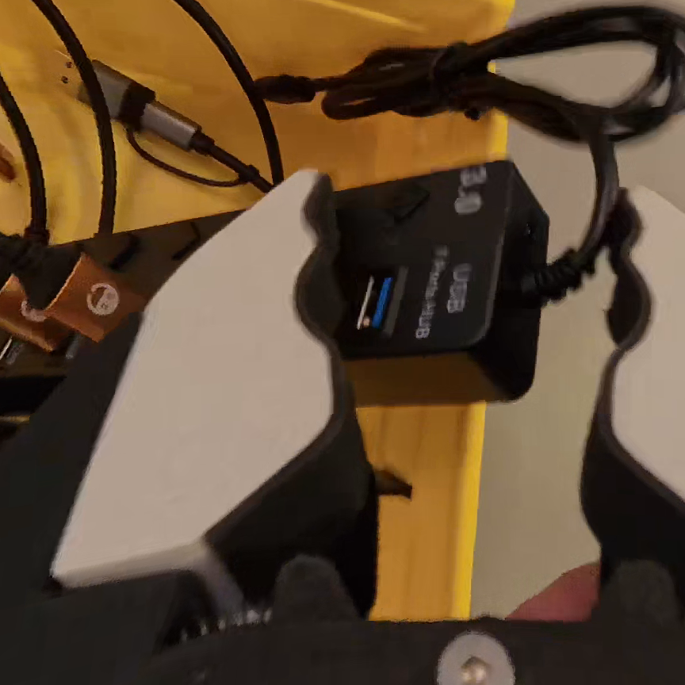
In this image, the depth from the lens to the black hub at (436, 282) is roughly 11.4 centimeters.
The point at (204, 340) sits 9.1 centimeters from the camera.
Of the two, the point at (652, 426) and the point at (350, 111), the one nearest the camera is the point at (652, 426).
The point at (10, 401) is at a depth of 18.8 centimeters.
